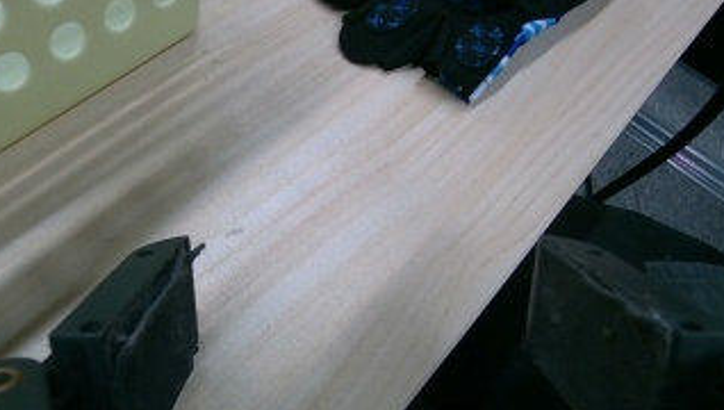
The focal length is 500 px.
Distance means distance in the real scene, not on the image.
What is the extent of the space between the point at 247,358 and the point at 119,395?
4.9 cm

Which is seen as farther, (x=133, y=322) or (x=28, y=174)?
(x=28, y=174)

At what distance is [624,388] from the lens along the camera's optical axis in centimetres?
7.0

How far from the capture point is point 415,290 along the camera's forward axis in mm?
126

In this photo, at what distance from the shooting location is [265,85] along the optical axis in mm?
149

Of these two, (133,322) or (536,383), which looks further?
(536,383)

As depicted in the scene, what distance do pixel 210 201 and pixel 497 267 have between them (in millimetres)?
78

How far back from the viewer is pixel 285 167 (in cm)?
13.6

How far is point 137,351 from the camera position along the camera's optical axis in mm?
64

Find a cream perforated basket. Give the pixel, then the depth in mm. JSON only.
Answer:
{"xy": [12, 60], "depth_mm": 102}

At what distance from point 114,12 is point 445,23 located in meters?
0.10

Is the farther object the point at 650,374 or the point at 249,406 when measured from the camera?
the point at 249,406

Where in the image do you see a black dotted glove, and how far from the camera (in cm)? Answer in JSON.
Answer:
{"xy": [445, 10], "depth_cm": 17.0}

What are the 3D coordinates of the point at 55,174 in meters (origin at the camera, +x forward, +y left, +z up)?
(0.118, 0.077, 0.008)

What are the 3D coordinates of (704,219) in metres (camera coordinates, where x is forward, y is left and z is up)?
(1.154, -0.759, -0.035)

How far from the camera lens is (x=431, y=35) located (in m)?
0.17

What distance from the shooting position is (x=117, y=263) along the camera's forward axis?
0.363 ft

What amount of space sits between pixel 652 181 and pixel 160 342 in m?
1.30

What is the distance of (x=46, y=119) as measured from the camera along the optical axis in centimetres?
12.3
